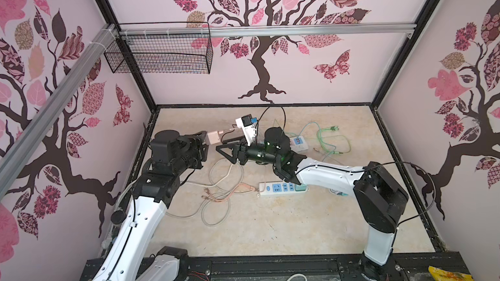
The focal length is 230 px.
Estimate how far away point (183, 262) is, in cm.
66.3
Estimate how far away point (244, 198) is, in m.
0.92
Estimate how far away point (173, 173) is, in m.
0.55
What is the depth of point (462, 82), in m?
0.76
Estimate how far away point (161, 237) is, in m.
0.83
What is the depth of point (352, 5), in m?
0.90
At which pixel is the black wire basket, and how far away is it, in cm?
(182, 47), 96.8 cm
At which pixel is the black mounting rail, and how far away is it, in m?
(337, 271), 0.760 m
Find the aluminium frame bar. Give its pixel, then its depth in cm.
(101, 42), 81.1 cm
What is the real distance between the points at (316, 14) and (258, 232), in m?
0.86
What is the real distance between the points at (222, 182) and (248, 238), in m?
0.24
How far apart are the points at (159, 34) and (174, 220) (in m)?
0.72
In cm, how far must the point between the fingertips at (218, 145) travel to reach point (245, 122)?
12.6
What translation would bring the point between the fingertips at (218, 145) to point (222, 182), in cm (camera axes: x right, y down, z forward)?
-1.7, 16.4, 19.5
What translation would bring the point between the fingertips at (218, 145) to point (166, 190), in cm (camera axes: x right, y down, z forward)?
-7.7, 7.8, -24.9
